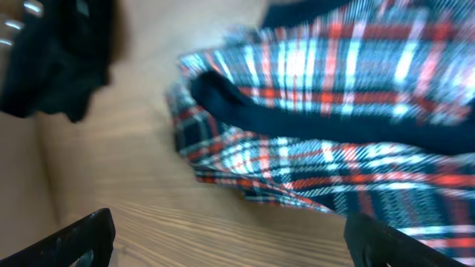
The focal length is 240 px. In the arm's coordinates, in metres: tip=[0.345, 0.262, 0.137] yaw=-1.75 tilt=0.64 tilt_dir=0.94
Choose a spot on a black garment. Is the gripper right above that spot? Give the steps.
Black garment: at (56, 73)
Going straight down, the gripper lands at: (295, 175)
Offset right in the picture ≈ -0.420 m
Offset up in the picture ≈ 0.082 m
Picture right, in the arm's axes = (cos(yaw), sin(yaw)) = (cos(-1.75), sin(-1.75)) = (-0.178, -0.984)
Picture up, in the arm's axes = (-sin(yaw), cos(yaw)) = (0.984, -0.178)
Move = offset right * picture right + offset up * picture up = -0.420 * (-0.178, -0.984) + 0.082 * (0.984, -0.178) = (0.155, 0.399) m
Target = tip + move = (0.345, 0.262) + (0.155, 0.399) = (0.500, 0.661) m
Length of the move = sqrt(0.155^2 + 0.399^2) = 0.428 m
Lined up (within 0.02 m)? 0.428 >= 0.02, so no
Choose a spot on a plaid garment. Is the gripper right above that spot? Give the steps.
Plaid garment: at (388, 48)
Going straight down, the gripper lands at: (295, 175)
Offset right in the picture ≈ 0.043 m
Offset up in the picture ≈ 0.073 m
Picture right, in the arm's axes = (cos(yaw), sin(yaw)) = (cos(-1.75), sin(-1.75)) = (-0.178, -0.984)
Picture up, in the arm's axes = (-sin(yaw), cos(yaw)) = (0.984, -0.178)
Move = offset right * picture right + offset up * picture up = 0.043 * (-0.178, -0.984) + 0.073 * (0.984, -0.178) = (0.064, -0.055) m
Target = tip + move = (0.345, 0.262) + (0.064, -0.055) = (0.409, 0.207) m
Length of the move = sqrt(0.064^2 + (-0.055)^2) = 0.084 m
Lined up (within 0.02 m)? 0.084 >= 0.02, so no
